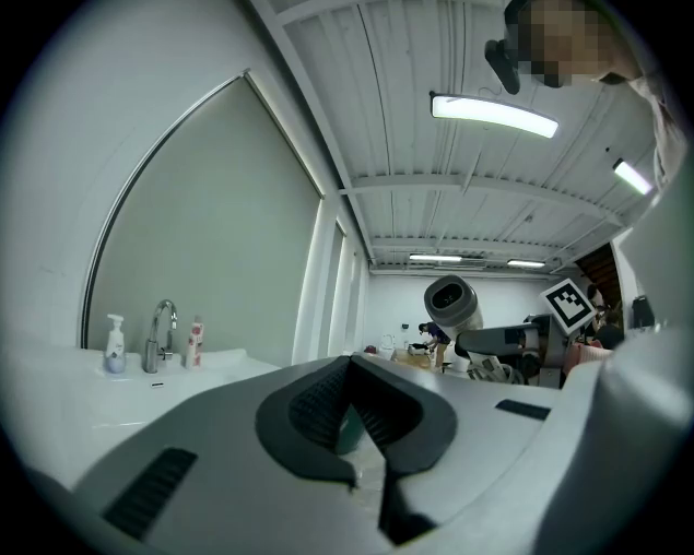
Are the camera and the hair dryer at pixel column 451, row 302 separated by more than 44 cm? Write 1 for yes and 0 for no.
0
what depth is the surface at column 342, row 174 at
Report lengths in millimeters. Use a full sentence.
The surface at column 342, row 174 sits 1715 mm from the camera.
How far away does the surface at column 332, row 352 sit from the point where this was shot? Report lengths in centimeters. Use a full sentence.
The surface at column 332, row 352 sits 230.6 cm from the camera.
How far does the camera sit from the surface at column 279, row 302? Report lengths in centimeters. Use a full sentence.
Relative to the camera, the surface at column 279, row 302 sits at a depth of 129.4 cm.
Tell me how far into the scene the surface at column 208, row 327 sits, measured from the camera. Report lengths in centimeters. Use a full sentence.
Measured from the camera, the surface at column 208, row 327 is 70.4 cm away.
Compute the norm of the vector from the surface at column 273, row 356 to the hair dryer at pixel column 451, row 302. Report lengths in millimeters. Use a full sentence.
As the crow flies, the surface at column 273, row 356 to the hair dryer at pixel column 451, row 302 is 1393 mm.
